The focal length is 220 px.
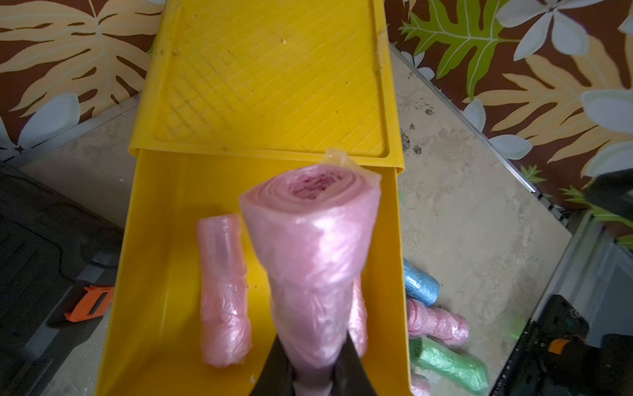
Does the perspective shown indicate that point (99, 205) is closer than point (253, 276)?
No

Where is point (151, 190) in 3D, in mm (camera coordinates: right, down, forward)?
(-116, -2, 158)

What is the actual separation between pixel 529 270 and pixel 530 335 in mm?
105

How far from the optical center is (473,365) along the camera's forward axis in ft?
1.049

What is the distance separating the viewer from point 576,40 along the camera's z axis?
0.351m

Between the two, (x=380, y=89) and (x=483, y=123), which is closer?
(x=380, y=89)

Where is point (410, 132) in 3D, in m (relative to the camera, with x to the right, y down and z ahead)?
(0.198, -0.119, 0.454)

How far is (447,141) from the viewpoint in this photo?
18.22 inches

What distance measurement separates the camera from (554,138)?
0.443 m

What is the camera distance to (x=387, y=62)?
0.188 metres

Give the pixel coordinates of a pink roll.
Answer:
(311,260)

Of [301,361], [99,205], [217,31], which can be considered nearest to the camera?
[301,361]

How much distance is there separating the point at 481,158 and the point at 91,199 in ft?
2.286

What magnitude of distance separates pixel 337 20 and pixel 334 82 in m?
0.062

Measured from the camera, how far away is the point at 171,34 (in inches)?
6.33

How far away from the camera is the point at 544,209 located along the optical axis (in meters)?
0.456

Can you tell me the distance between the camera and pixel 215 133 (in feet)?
0.491

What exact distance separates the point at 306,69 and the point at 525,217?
20.54 inches
